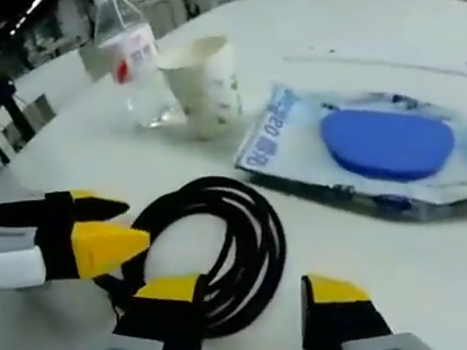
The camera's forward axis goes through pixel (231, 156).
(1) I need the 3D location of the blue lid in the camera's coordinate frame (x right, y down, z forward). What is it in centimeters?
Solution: (9.7, -0.8, 17.3)
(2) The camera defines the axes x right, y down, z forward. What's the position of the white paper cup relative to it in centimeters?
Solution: (-3.5, -6.6, 19.4)
